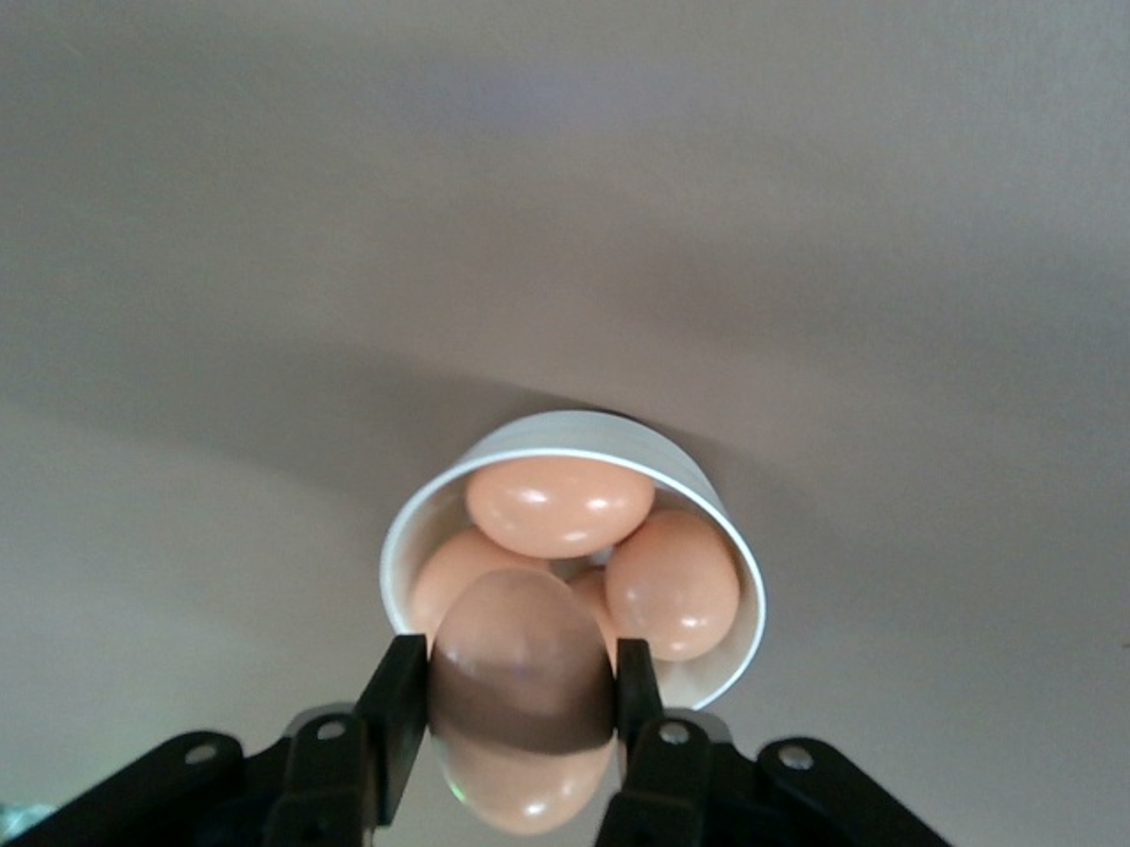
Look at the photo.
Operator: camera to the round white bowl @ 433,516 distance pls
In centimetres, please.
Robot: Looks like 22.2 centimetres.
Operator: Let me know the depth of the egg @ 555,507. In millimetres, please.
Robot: The egg @ 555,507 sits about 201 millimetres away.
